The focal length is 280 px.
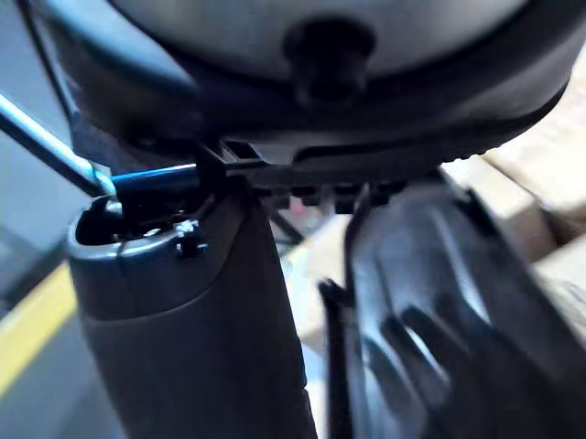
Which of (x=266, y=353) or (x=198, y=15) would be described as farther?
(x=266, y=353)

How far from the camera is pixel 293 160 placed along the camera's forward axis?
70 mm

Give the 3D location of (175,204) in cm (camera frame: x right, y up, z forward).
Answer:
(-2.7, 0.4, 6.2)

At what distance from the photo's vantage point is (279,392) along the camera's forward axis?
79 millimetres

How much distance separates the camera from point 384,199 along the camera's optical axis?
0.087 metres

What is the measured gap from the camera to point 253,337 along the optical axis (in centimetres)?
6.9

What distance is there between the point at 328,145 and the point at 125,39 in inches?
1.67

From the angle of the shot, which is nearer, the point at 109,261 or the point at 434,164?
the point at 109,261

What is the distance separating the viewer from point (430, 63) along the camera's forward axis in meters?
0.050

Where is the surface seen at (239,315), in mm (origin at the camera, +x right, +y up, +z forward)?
(-14, -22, 65)

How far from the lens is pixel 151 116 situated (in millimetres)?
56

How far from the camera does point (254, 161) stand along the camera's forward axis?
7.1cm

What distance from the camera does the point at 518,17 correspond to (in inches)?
1.84

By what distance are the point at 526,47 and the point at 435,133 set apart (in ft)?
0.067

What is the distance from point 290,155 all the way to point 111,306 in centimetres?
5.0

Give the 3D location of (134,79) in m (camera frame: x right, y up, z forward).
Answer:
(-0.030, 0.026, 0.050)

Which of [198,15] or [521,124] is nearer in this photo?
[198,15]

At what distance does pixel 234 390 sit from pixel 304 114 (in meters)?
0.065

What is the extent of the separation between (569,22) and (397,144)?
0.118 ft

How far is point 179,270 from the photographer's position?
0.053m
